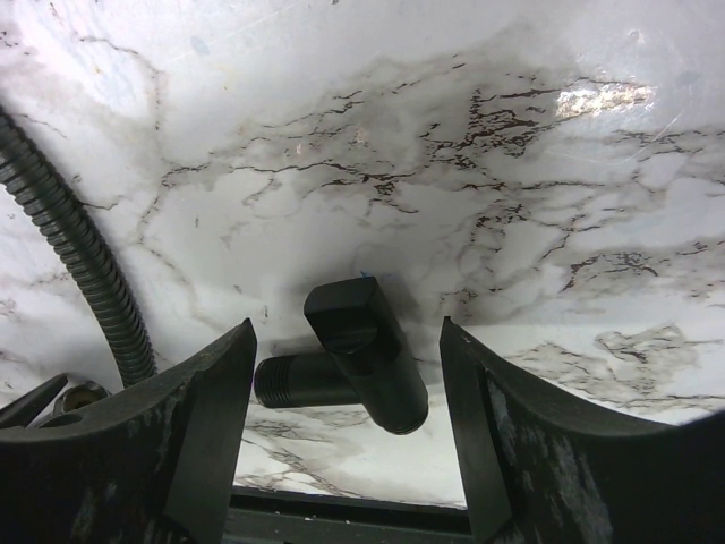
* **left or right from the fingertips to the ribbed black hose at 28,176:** left
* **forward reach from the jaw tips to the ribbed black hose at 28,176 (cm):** 3.4
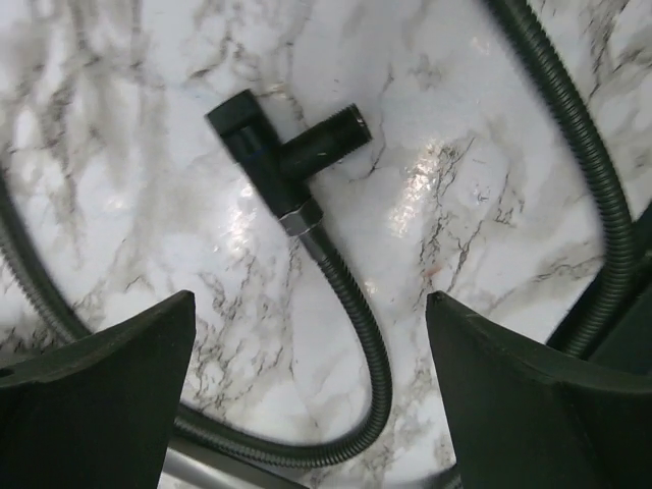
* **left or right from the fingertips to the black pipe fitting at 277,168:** left
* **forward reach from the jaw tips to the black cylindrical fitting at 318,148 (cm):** 7.2
